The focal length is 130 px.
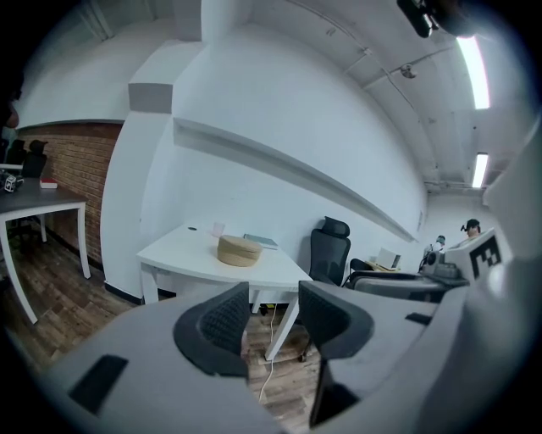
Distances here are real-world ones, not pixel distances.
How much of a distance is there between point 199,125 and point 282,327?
1.428 m

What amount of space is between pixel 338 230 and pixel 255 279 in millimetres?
1022

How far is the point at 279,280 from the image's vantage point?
543mm

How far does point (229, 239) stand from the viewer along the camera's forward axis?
1.892 feet

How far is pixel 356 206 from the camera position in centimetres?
143.6

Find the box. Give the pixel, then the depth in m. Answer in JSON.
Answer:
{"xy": [239, 250], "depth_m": 0.546}

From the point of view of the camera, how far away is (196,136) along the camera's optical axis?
81.8 cm

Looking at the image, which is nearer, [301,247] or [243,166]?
[243,166]

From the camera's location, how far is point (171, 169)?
2.613ft

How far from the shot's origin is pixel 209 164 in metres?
0.886

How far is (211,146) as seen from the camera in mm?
867

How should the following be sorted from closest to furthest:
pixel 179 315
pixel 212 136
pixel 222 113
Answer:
pixel 179 315, pixel 222 113, pixel 212 136

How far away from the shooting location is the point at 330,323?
0.207ft

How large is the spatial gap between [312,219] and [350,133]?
3.308 ft

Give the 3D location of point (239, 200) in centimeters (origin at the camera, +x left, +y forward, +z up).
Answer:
(27.0, 99.8, 13.0)

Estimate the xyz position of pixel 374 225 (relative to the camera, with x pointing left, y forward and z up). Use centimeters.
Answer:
(-153.7, 163.2, -12.6)

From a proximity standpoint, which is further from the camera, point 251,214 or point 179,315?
point 251,214

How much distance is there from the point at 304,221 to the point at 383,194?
1238 mm
